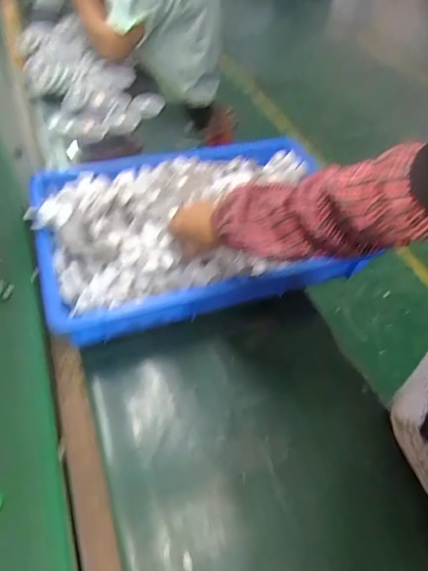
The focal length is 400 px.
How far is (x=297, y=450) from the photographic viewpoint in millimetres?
537

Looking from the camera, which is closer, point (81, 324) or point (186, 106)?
point (81, 324)

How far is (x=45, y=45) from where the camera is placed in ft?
2.846

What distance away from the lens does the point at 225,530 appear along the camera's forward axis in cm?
47.2

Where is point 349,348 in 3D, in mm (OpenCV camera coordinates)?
(519, 239, 1512)

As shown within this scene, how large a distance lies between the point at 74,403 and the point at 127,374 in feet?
0.272

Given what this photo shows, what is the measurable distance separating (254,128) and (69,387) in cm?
141.0

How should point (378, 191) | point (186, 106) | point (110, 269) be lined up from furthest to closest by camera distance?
point (186, 106), point (110, 269), point (378, 191)

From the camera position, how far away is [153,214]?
26.48 inches

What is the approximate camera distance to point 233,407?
558mm

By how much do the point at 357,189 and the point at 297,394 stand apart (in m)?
0.308

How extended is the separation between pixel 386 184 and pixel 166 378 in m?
0.388

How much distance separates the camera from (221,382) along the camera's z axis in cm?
57.6

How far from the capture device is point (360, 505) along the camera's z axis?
0.504 m

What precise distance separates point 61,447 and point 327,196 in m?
0.461

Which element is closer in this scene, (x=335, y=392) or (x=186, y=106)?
(x=335, y=392)

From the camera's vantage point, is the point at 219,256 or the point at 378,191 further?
the point at 219,256

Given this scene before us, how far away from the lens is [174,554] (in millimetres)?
446

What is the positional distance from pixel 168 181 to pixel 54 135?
1.414ft

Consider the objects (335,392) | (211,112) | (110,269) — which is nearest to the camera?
(335,392)

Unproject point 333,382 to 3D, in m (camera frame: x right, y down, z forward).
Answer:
(0.178, 0.145, 0.590)

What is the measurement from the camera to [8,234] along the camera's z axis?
77.1 centimetres

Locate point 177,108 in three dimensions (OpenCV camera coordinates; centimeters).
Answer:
(-10.0, -49.1, 110.0)
